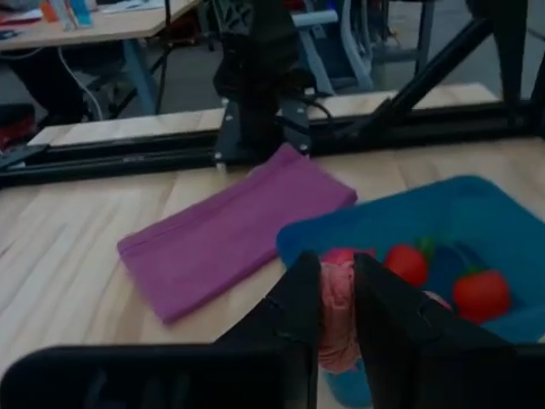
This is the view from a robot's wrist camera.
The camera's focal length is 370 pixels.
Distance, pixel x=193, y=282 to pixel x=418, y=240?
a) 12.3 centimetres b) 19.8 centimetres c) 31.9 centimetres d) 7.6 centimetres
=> b)
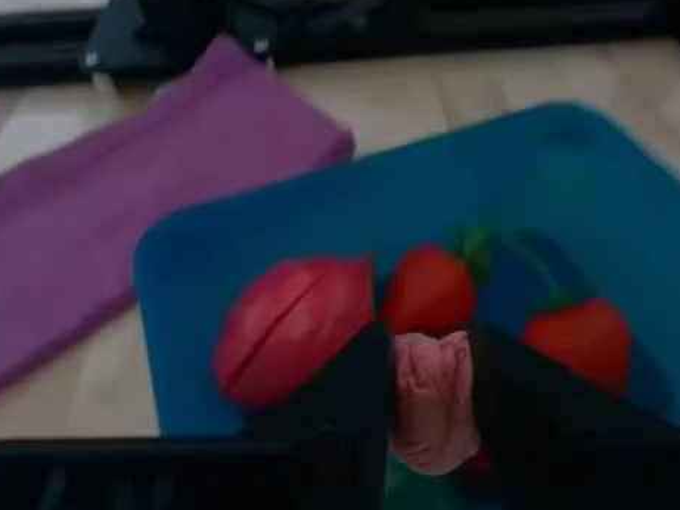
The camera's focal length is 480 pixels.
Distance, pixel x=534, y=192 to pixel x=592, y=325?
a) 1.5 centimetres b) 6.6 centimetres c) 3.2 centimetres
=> b)
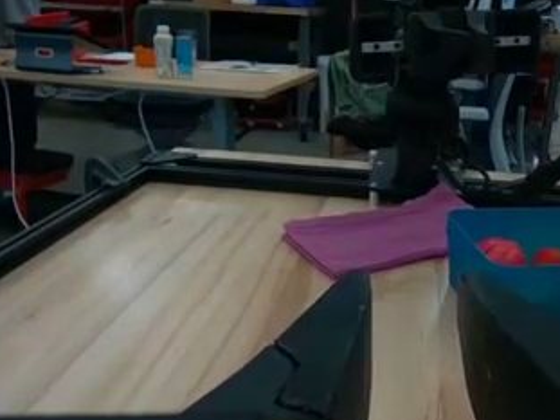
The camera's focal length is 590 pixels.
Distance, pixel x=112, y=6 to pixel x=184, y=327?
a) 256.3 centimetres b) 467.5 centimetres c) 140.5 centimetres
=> b)
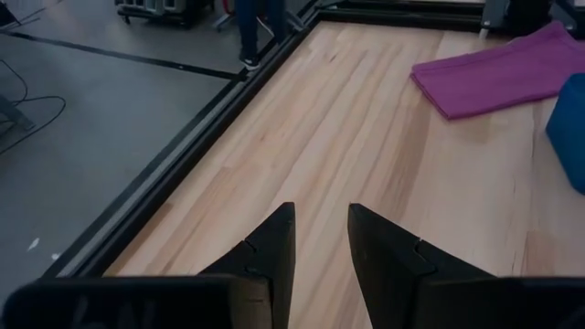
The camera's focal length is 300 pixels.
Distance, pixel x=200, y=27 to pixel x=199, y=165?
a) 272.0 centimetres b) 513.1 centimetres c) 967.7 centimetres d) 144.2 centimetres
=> a)
